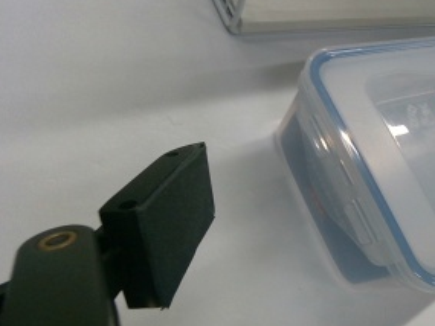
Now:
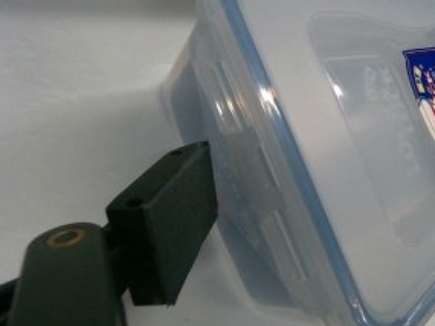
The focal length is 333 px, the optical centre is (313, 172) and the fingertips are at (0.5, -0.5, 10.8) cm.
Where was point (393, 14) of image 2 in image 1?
[431, 64]
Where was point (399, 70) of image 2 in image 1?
out of view
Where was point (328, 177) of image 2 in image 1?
[386, 179]
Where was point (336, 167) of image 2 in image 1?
[391, 173]
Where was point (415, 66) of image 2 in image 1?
out of view
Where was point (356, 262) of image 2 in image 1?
[410, 231]
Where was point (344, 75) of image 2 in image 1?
[392, 112]
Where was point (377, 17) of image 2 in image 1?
[418, 69]
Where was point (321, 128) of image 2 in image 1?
[379, 149]
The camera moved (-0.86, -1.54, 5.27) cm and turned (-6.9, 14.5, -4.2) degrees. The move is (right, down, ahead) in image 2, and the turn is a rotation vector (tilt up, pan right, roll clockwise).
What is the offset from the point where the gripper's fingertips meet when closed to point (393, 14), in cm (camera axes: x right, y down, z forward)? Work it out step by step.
Match in image 1: (431, 64)
Lens distortion: small
Corrected for the turn = (431, 64) rotated by (6.9, -14.5, 4.2) degrees = (354, 31)
Parallax in x = 354 - 393 = -39 px
Pixels from centre = 354 - 313 = 41 px
Depth = (focal length × move right - pixels from centre × move ahead) / parallax = (333 × (-0.86) - 41 × 5.27) / (-39) = (-286.38 - 216.07) / (-39) = -502.45 / (-39) = 12.9 cm
Right of the camera = (x - centre x) × depth / focal length = (393 - 313) × 12.9 / 333 = 3.1 cm
Down from the camera = (y - centre y) × depth / focal length = (14 - 172) × 12.9 / 333 = -6.1 cm
From the fingertips = (right, down, depth) - fingertips = (3.1, -6.1, 12.9) - (0.5, -0.5, 10.8) = (2.6, -5.6, 2.1) cm
Would the fingertips close on that exact spot? no
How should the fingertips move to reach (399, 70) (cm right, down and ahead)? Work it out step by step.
Match in image 1: out of view, so can't triangulate
Depth ≈ 12.6 cm
Right of the camera = (x - centre x) × depth / focal length = (399 - 313) × 12.6 / 333 = 3.3 cm
Down from the camera = (y - centre y) × depth / focal length = (70 - 172) × 12.6 / 333 = -3.9 cm
From the fingertips = (right, down, depth) - fingertips = (3.3, -3.9, 12.6) - (0.5, -0.5, 10.8) = (2.8, -3.4, 1.8) cm
Would the fingertips close on that exact spot? no
